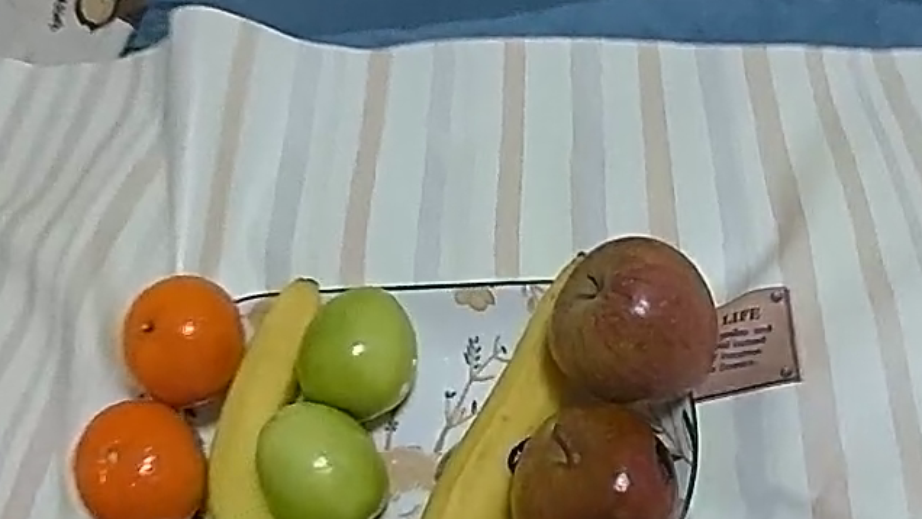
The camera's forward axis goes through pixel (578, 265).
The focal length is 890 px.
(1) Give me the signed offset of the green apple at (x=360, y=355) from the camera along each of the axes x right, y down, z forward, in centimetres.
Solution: [-9.6, 3.3, 39.1]
